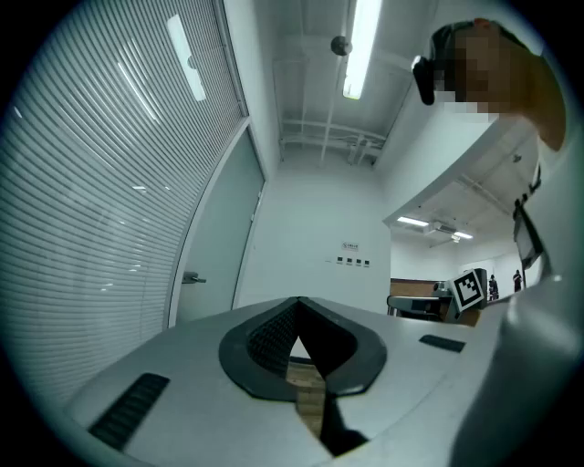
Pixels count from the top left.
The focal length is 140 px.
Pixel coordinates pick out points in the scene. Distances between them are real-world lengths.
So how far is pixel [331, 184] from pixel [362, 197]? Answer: 0.55 m
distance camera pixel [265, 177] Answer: 1.76 m
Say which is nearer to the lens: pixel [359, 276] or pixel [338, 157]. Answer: Pixel [359, 276]
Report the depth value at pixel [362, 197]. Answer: 2.07 m
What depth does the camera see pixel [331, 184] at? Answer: 2.12 m
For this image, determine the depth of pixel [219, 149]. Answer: 0.75 m
